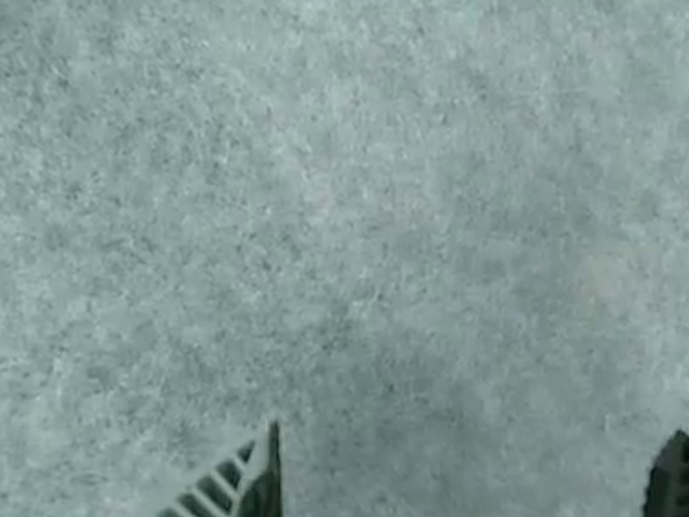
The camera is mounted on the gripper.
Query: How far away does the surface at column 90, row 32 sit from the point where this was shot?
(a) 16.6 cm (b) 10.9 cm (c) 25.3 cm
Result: a
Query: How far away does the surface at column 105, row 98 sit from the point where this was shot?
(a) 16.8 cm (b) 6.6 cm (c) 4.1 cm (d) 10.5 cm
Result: a
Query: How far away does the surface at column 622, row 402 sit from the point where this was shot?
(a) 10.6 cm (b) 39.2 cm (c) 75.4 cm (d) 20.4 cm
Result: d
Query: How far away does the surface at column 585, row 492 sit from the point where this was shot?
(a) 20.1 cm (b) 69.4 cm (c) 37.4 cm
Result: a
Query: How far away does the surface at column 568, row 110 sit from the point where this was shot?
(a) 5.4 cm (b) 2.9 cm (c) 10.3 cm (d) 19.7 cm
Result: d
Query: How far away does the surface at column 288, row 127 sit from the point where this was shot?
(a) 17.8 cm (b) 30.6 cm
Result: a
